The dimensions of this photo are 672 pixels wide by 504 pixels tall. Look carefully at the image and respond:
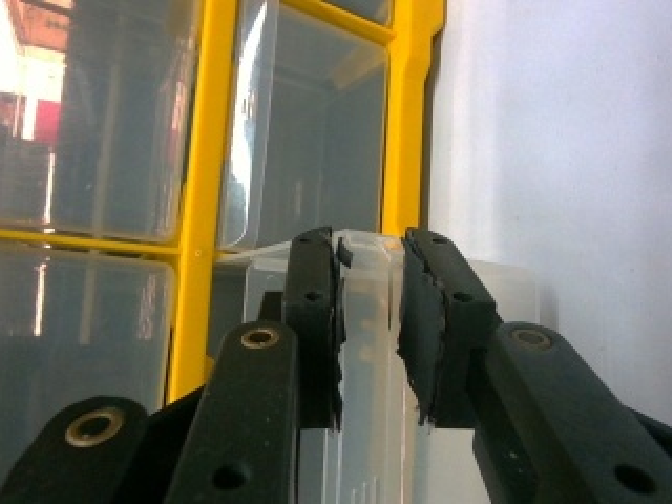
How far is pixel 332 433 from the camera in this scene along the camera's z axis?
0.08m

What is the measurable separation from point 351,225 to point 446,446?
12.7cm

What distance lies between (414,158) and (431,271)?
0.499 ft

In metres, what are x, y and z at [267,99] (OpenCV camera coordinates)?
(-0.028, -0.062, 0.184)

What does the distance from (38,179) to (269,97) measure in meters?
0.09

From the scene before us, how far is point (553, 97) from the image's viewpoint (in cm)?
17.8

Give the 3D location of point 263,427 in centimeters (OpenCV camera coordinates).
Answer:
(-0.9, 2.1, 5.4)

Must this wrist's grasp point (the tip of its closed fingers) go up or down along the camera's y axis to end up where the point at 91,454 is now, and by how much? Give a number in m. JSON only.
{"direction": "down", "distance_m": 0.017}

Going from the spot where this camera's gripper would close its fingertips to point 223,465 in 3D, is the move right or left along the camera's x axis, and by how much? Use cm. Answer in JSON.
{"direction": "left", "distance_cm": 1.9}

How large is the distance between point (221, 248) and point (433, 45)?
159 millimetres

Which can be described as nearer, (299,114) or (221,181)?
(221,181)

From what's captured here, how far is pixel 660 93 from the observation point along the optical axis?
0.14 meters

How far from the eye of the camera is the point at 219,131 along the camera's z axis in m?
0.18

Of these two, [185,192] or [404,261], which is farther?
[185,192]

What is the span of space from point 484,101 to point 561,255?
0.267 ft

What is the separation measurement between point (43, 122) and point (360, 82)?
13.8cm

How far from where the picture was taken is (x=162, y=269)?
0.17 metres

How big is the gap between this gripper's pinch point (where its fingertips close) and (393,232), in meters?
0.11

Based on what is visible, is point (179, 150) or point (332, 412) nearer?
point (332, 412)

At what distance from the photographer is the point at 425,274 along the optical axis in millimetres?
86

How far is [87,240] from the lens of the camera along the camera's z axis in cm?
15.9

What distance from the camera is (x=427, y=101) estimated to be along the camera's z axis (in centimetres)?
24.2

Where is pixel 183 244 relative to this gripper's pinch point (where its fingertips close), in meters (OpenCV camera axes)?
(-0.065, -0.010, 0.059)

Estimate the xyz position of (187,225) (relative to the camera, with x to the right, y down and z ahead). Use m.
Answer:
(-0.057, -0.010, 0.173)

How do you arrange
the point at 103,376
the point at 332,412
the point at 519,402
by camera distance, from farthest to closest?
the point at 103,376 > the point at 332,412 > the point at 519,402

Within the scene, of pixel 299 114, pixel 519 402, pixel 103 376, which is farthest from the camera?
pixel 299 114

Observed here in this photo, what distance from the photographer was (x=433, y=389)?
0.08 meters
